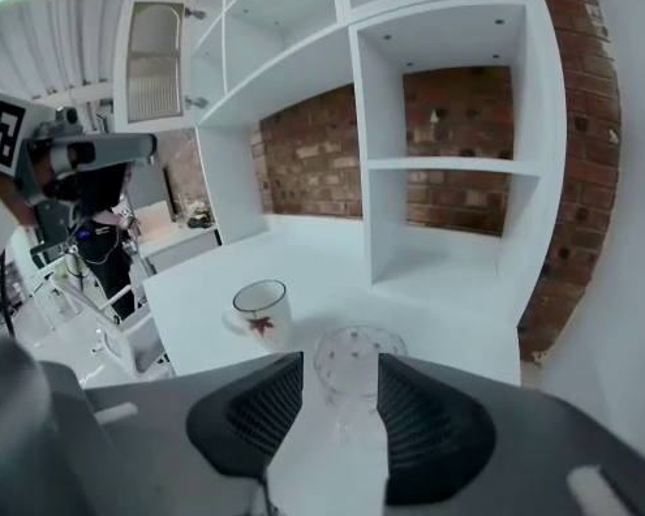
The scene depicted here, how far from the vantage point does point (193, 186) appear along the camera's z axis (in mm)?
1669

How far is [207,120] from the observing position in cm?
60.3

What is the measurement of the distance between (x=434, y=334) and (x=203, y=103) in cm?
104.6

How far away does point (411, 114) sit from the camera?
45.9 centimetres

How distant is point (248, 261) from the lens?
65.3 centimetres

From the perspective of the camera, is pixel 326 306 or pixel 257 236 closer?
pixel 326 306

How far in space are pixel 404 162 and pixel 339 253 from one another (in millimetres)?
372

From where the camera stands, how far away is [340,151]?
2.134ft

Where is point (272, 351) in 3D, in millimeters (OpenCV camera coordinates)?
(-79, 145, 291)

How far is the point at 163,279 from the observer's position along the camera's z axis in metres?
0.614

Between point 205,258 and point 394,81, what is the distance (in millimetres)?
834

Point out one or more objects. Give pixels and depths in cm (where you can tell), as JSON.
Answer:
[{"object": "white ceramic mug", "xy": [261, 310], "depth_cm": 24.7}, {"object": "clear dotted glass cup", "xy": [353, 369]}]

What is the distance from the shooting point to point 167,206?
2006 mm

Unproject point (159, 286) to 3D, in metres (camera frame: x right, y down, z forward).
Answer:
(-0.545, 0.092, 0.568)

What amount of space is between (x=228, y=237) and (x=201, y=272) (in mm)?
280

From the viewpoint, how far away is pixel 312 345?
0.299 metres

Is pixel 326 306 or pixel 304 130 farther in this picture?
pixel 304 130

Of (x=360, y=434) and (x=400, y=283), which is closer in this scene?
(x=360, y=434)
